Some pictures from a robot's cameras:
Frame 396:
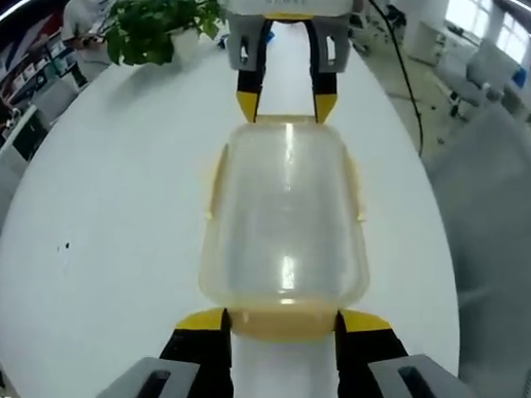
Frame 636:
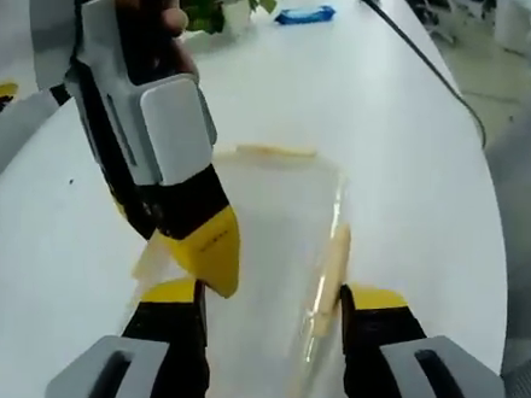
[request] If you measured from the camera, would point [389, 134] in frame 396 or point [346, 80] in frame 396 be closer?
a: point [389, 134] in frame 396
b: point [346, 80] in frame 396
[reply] a
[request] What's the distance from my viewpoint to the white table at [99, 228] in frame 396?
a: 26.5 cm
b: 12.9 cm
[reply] a
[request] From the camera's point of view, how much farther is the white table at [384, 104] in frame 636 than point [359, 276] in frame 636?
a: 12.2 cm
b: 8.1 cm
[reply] a
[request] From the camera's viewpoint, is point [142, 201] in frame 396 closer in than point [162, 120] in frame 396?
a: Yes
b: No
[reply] a
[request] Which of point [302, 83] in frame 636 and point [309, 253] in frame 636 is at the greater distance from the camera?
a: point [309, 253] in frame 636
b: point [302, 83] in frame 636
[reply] b
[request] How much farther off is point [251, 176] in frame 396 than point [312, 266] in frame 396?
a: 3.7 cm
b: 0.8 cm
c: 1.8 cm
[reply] a
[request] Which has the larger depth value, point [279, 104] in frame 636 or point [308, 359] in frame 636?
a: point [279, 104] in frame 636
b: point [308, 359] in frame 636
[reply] a
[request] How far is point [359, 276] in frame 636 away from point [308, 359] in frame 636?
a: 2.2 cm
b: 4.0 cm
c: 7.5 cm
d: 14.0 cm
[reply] c
